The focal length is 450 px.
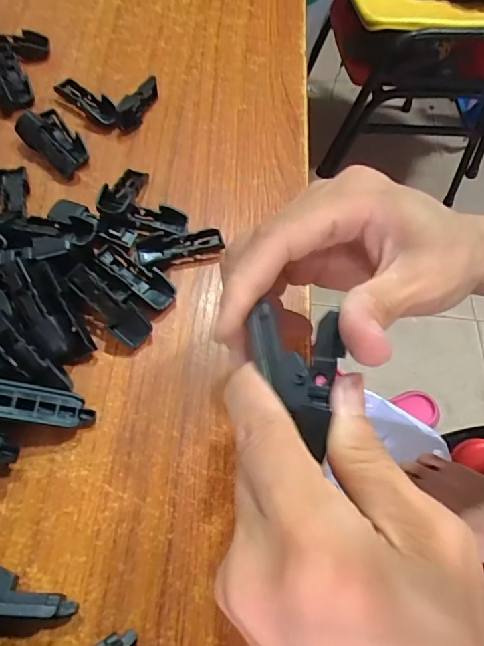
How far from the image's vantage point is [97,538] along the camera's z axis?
7.77 inches

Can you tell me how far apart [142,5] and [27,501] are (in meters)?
0.39

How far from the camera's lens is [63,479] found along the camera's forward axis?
0.21m

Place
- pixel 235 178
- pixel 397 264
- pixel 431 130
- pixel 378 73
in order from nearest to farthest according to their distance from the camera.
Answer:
pixel 397 264
pixel 235 178
pixel 378 73
pixel 431 130

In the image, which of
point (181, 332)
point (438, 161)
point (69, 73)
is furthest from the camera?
point (438, 161)

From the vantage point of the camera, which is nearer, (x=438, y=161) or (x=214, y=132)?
(x=214, y=132)

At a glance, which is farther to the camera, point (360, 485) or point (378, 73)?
point (378, 73)

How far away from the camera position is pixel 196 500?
20.8 cm

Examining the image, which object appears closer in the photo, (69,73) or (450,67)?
(69,73)

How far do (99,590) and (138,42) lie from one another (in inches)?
14.74

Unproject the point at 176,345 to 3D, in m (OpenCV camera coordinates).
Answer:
(-0.035, 0.012, 0.242)

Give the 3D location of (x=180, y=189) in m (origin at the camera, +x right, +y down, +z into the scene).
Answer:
(-0.040, -0.086, 0.294)

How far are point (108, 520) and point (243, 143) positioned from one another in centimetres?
25.0

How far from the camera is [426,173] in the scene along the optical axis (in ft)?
3.99

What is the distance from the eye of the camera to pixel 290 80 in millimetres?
349

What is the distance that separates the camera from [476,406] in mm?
888

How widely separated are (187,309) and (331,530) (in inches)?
6.61

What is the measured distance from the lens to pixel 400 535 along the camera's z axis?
12.0 cm

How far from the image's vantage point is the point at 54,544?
0.20 m

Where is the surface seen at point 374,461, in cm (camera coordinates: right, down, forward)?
(3.9, 4.0, 13.2)

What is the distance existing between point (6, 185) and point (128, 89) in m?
0.12

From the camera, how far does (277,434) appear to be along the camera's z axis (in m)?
0.13

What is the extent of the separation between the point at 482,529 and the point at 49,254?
1.235 feet
